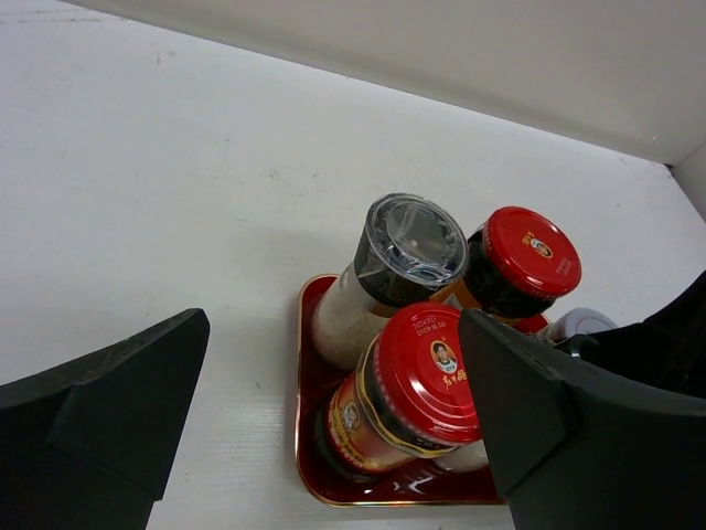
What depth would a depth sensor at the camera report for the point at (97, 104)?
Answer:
40.0 cm
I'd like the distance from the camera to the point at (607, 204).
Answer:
59.6 cm
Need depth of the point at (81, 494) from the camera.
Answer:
8.1 cm
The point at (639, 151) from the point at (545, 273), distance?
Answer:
66.9 cm
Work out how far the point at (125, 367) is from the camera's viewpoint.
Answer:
9.6 cm
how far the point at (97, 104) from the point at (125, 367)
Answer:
39.7 cm
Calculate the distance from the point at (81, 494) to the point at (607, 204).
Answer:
67.6 cm
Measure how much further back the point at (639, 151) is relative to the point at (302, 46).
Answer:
17.5 cm
